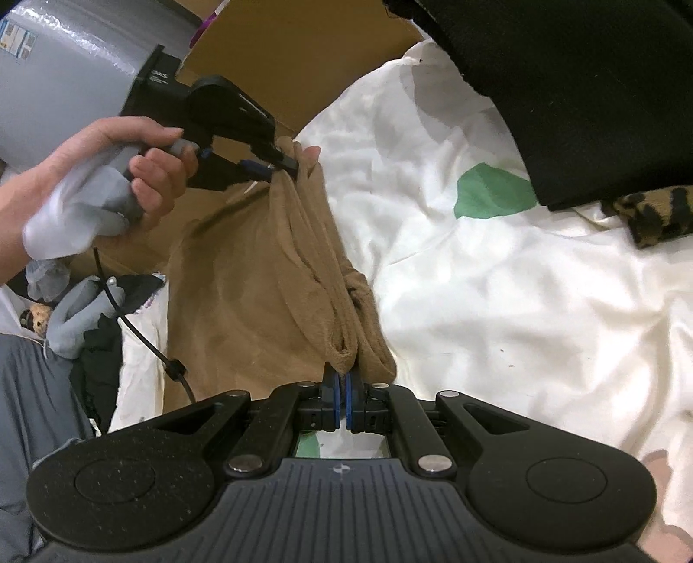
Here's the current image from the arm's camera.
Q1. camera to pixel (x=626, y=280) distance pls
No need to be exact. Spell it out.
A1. Nine centimetres.

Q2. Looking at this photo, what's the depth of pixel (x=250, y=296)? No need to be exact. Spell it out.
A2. Twenty-six centimetres.

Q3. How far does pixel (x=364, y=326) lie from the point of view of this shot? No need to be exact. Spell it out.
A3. Eighteen centimetres.

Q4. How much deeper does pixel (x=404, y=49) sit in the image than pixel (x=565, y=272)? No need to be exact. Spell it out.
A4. Twenty-two centimetres.

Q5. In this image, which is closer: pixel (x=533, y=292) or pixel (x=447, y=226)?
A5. Pixel (x=533, y=292).

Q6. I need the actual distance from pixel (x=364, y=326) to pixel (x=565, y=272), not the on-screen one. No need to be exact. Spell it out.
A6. Eleven centimetres.

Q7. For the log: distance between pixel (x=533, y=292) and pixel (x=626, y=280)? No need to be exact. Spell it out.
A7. Four centimetres.

